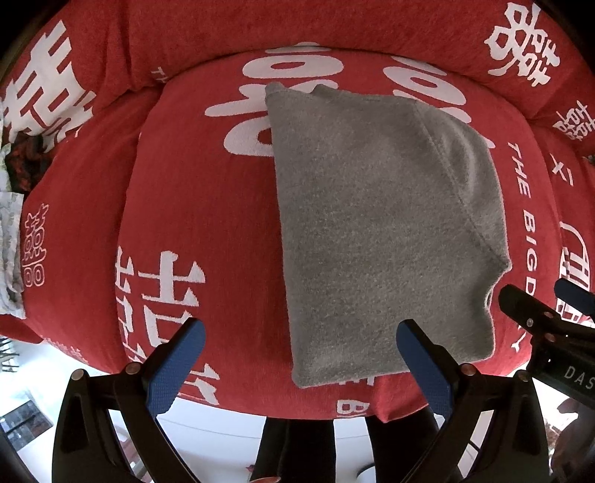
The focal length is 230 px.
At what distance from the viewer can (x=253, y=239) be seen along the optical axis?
21.1 cm

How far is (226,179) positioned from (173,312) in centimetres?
15.2

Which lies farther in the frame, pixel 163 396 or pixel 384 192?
pixel 384 192

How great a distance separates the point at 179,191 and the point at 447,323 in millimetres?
316

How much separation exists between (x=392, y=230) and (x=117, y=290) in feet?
1.12

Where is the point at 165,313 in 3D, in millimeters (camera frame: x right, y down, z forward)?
(-147, 66, 215)

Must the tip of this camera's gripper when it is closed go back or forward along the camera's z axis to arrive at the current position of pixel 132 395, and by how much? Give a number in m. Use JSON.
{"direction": "back", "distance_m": 0.080}

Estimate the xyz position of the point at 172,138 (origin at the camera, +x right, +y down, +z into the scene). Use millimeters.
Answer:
(-165, -149, 239)

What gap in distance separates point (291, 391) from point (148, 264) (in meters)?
0.21

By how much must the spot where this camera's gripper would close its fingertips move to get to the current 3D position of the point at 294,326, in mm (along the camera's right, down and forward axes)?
(-4, 30, 63)

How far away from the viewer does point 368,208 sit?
202 millimetres

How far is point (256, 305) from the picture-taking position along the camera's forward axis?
0.21m

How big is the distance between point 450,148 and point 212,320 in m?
0.31

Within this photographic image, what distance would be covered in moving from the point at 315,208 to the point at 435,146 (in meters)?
0.15

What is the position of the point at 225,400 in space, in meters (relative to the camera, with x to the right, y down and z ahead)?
(-0.089, 0.180, 0.227)

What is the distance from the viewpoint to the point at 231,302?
0.21 meters

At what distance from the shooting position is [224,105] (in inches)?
9.20

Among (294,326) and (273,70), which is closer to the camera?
(294,326)

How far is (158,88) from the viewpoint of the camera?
10.78 inches

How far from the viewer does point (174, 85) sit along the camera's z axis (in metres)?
0.26

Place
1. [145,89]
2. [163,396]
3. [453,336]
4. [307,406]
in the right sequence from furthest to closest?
[145,89]
[307,406]
[453,336]
[163,396]

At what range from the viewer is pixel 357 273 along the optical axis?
0.20 m

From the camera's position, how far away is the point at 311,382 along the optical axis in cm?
18.8

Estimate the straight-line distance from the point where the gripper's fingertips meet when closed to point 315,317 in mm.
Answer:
68

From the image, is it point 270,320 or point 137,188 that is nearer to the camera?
point 270,320

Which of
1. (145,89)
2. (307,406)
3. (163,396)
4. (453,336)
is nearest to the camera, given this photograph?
(163,396)

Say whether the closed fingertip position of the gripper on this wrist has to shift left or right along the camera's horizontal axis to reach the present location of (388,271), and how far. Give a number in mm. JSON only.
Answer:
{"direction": "right", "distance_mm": 80}
